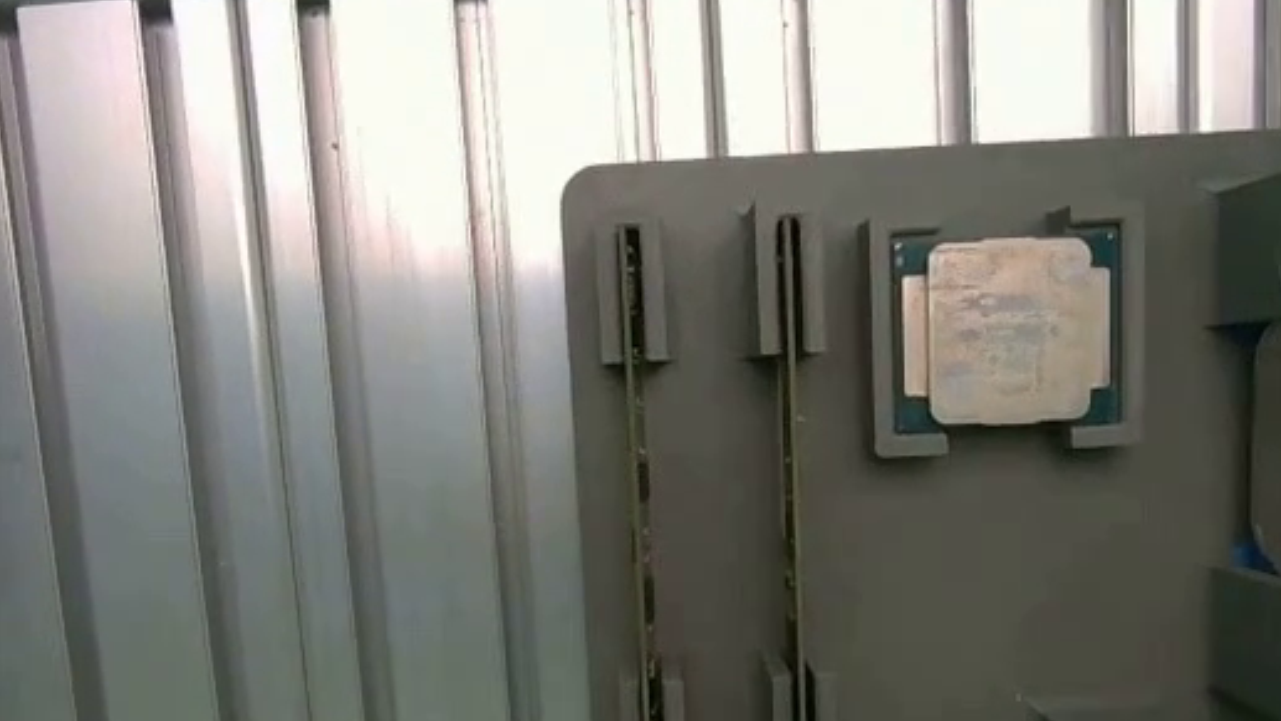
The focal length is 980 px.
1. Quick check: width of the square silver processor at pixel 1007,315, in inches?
1.9in
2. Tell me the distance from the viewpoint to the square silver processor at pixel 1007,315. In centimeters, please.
23.0cm
